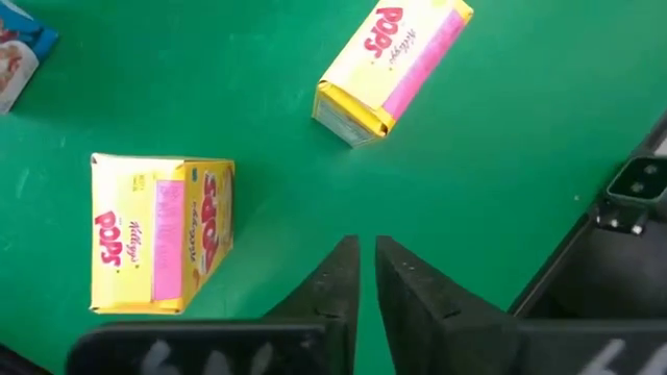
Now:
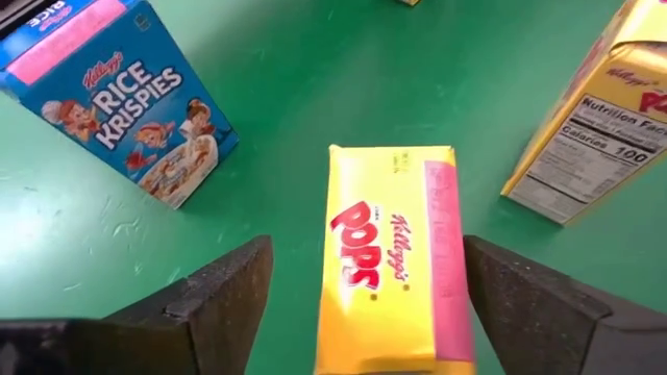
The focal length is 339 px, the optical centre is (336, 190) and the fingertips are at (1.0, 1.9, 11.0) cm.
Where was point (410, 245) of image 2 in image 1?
[141, 241]
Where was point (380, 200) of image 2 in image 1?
[123, 211]
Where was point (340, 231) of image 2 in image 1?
[99, 228]
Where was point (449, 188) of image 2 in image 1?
[175, 199]
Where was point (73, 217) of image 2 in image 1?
out of view
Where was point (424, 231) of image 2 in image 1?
[151, 232]
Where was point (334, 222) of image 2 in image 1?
[96, 219]
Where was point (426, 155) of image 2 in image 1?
[159, 174]
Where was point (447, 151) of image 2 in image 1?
[175, 169]
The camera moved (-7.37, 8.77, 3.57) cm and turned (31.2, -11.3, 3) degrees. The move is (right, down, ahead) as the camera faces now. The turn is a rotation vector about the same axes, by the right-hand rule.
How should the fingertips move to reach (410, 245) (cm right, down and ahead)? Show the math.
Match in image 1: (141, 241)
Lens distortion: small
With the camera's turn undone = (141, 241) rotated by (-31.2, 11.3, -3) degrees = (192, 465)
Parallax in y = 465 − 245 = 220 px
Pixels from centre = 465 − 190 = 275 px
Depth = (focal length × move down − pixels from centre × move ahead) / parallax = (339 × 8.77 − 275 × 3.57) / 220 = (2973.03 − 981.75) / 220 = 1991.28 / 220 = 9.1 cm
Right of the camera = (x − centre x) × depth / focal length = (410 − 336) × 9.1 / 339 = 2.0 cm
Down from the camera = (y − centre y) × depth / focal length = (245 − 190) × 9.1 / 339 = 1.5 cm
From the fingertips = (right, down, depth) − fingertips = (2.0, 1.5, 9.1) − (1.0, 1.9, 11.0) = (1.0, -0.4, -1.9) cm
Between the fingers? maybe
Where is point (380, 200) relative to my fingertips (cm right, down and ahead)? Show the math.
Match in image 1: (123, 211)
Lens distortion: small
With the camera's turn undone = (123, 211) rotated by (-31.2, 11.3, -3) degrees = (182, 422)
Parallax in y = 422 − 200 = 222 px
Pixels from centre = 422 − 190 = 232 px
Depth = (focal length × move down − pixels from centre × move ahead) / parallax = (339 × 8.77 − 232 × 3.57) / 222 = (2973.03 − 828.24) / 222 = 2144.79 / 222 = 9.7 cm
Right of the camera = (x − centre x) × depth / focal length = (380 − 336) × 9.7 / 339 = 1.3 cm
Down from the camera = (y − centre y) × depth / focal length = (200 − 190) × 9.7 / 339 = 0.3 cm
From the fingertips = (right, down, depth) − fingertips = (1.3, 0.3, 9.7) − (1.0, 1.9, 11.0) = (0.3, -1.6, -1.3) cm
Between the fingers? no
